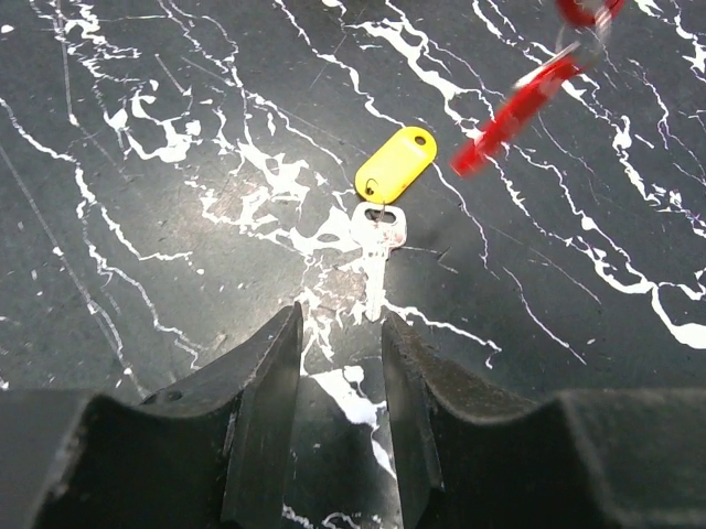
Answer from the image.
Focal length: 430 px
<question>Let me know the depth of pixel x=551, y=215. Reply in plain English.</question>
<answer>The depth is 20.7cm.</answer>
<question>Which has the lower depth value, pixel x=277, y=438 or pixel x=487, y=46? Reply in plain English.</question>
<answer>Pixel x=277, y=438, by the look of it.</answer>
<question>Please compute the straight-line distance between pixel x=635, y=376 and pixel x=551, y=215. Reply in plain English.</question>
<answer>I get 8.1cm.</answer>
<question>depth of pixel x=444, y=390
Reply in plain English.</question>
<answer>8.1cm or so.</answer>
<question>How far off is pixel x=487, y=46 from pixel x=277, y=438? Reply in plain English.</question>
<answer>The distance is about 22.8cm.</answer>
